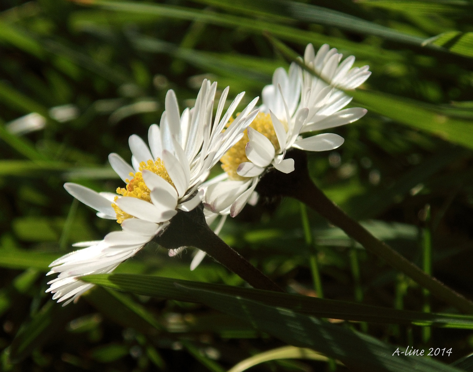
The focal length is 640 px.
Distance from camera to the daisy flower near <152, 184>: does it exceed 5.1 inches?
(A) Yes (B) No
(B) No

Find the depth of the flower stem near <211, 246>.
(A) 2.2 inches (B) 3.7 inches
(A) 2.2 inches

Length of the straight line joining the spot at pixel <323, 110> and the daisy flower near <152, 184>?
0.8 inches.

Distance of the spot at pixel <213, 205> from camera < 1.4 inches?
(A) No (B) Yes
(A) No

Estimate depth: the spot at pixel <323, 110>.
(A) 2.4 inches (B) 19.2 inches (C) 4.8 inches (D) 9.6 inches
(A) 2.4 inches

